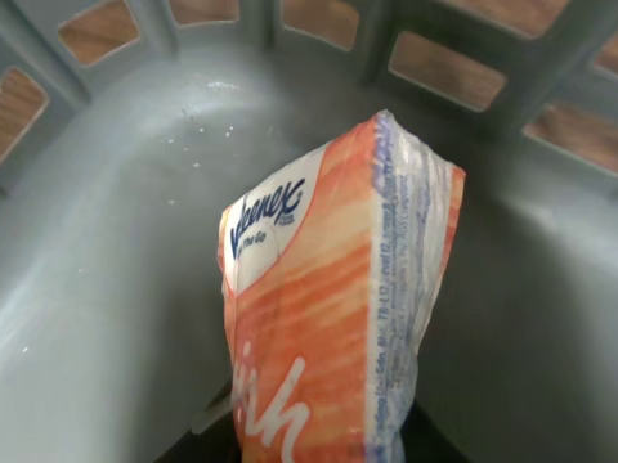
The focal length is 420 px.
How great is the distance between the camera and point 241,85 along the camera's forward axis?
0.116 meters

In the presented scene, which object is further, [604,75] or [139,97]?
[139,97]

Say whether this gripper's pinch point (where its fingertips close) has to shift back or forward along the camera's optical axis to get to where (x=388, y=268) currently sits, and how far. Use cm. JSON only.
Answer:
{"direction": "back", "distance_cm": 3.2}

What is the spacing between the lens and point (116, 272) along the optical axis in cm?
10.7

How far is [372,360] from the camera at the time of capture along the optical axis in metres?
0.061

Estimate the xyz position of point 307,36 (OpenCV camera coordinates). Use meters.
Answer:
(-0.001, -0.050, 0.106)

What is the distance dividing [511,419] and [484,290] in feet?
0.106

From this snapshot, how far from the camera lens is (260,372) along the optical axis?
2.76 inches

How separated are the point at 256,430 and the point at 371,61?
0.087 metres

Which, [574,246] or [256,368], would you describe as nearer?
[256,368]

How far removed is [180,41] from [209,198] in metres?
0.042

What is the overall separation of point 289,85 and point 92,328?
8.2 centimetres

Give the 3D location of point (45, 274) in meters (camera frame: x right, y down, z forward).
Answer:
(-0.067, 0.011, 0.106)

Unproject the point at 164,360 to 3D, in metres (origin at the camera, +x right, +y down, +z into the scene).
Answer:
(-0.036, 0.032, 0.103)

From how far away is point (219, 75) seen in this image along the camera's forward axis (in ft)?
0.378

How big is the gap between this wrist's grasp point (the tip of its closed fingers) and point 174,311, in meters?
0.037

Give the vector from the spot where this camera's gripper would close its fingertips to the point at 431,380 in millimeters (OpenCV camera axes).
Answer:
(32, 3, 9)

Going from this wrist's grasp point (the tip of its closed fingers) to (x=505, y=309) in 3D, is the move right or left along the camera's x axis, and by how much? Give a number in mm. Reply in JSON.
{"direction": "right", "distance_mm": 52}

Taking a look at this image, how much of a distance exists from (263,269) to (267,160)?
0.156 feet

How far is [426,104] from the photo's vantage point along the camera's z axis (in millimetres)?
110

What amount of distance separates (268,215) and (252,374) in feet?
0.092

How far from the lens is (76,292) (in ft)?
0.347

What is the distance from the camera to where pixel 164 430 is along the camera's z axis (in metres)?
0.099

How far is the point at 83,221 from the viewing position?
4.31 inches
